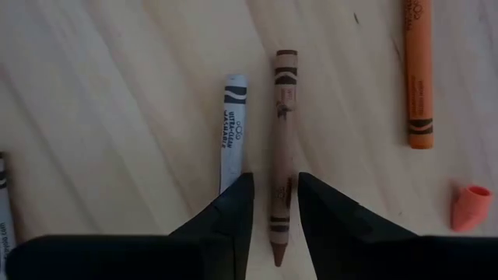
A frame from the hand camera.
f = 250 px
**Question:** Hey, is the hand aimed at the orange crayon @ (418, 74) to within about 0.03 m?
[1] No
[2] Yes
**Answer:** [1]

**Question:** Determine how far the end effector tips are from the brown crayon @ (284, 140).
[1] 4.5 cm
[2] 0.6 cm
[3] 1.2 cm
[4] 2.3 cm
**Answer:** [4]

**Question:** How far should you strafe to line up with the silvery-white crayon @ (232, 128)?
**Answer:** 1.7 cm to the left

